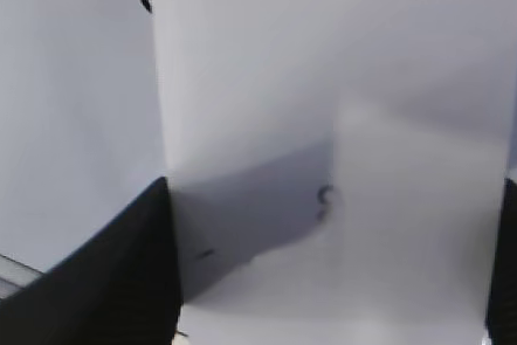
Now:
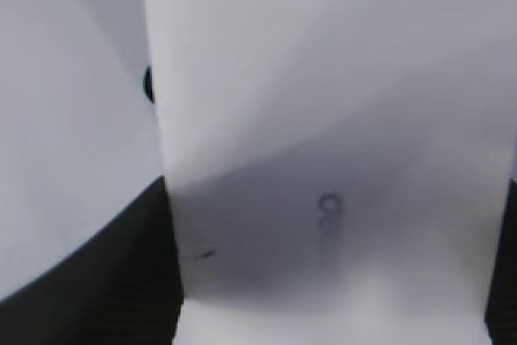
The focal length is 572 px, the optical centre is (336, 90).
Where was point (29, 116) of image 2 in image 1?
[41, 41]
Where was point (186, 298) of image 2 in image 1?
moved
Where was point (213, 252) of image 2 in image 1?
moved
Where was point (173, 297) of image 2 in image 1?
on the gripper
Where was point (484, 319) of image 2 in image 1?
on the gripper
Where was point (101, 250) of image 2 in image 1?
on the gripper
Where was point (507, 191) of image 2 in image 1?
on the gripper
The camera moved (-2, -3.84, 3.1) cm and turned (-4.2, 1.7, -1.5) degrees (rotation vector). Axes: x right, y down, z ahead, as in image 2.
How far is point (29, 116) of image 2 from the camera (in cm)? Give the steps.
Match in image 1: (41, 41)
Lens distortion: small
Without the rotation = (41, 41) rotated by (4.2, -1.7, 1.5) degrees = (18, -11)
Shift in y = -11 - 116 = -127 px
Pixels from centre = -11 - 90 = -101 px
Depth = (focal length × move down - pixels from centre × move ahead) / shift = (572 × (-3.84) - (-101) × 3.1) / (-127) = (-2196.48 - (-313.1)) / (-127) = -1883.38 / (-127) = 14.8 cm
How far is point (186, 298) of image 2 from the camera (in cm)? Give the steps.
Match in image 1: it moved, so can't triangulate
Estimated depth ≈ 11.2 cm
